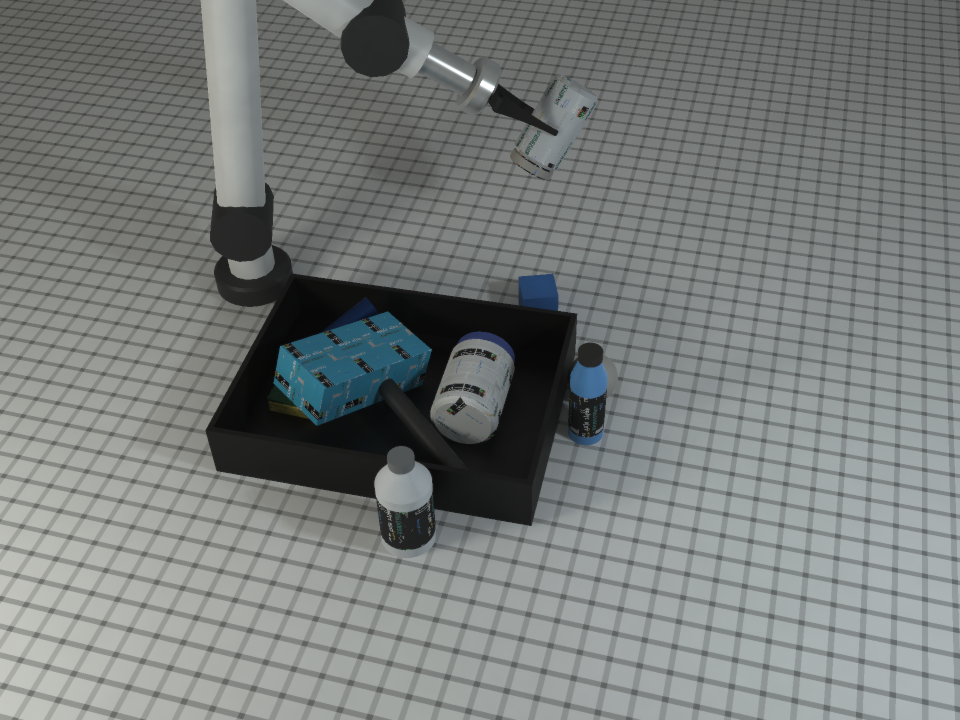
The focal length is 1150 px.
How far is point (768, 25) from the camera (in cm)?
221.6
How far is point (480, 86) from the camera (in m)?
1.478
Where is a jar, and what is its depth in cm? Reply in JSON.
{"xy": [473, 388], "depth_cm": 140.6}
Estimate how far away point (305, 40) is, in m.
2.211
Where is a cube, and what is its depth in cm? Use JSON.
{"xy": [538, 292], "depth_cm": 158.9}
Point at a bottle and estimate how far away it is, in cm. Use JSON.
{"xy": [405, 504], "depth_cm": 126.4}
